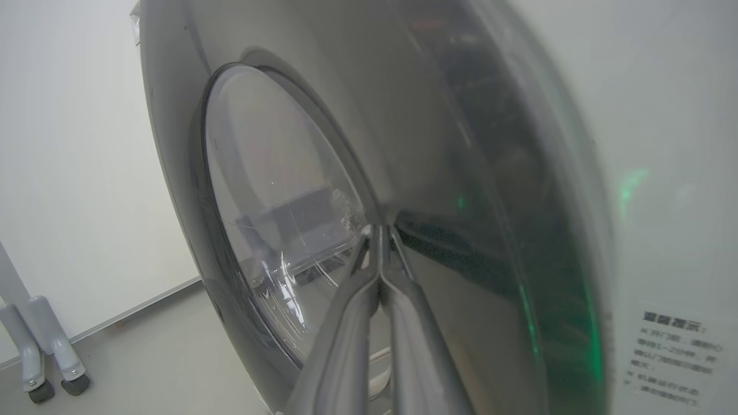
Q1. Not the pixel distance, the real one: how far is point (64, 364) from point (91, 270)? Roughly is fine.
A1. Approximately 24 centimeters.

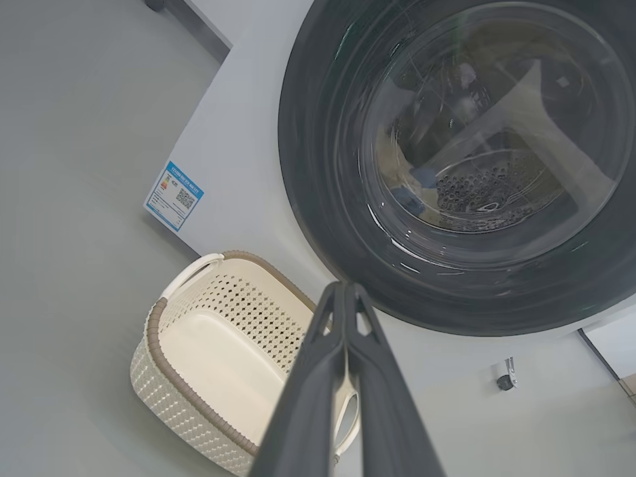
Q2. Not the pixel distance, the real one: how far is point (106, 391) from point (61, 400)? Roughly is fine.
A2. Approximately 4 centimeters.

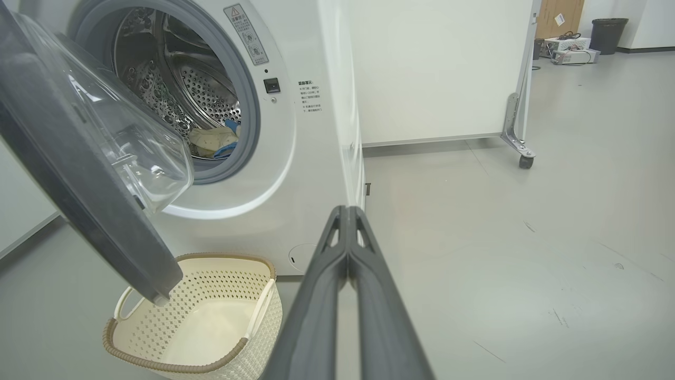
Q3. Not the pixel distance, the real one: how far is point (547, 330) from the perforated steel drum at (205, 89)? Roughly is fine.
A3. Approximately 89 centimeters.

